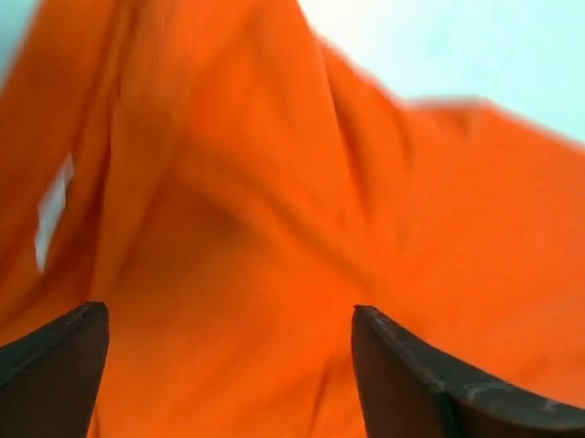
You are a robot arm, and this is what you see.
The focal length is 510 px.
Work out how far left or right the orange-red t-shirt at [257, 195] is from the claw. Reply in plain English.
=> Approximately 1.0 cm right.
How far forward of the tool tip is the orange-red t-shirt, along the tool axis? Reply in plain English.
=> Still 6.8 cm.
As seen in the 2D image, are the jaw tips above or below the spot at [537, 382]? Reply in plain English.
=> In the 2D image, the jaw tips are above the spot at [537, 382].
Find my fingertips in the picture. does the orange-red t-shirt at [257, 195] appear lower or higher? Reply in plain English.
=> The orange-red t-shirt at [257, 195] is higher in the picture.
